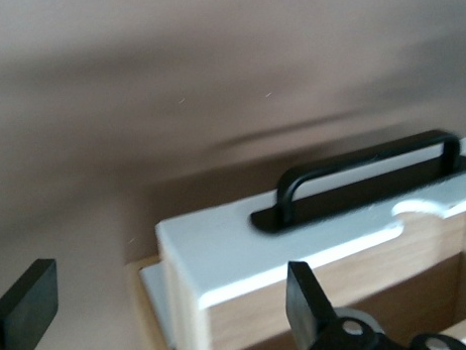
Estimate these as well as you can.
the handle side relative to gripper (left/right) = right
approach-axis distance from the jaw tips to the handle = 108 mm
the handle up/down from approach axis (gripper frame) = up 14 mm
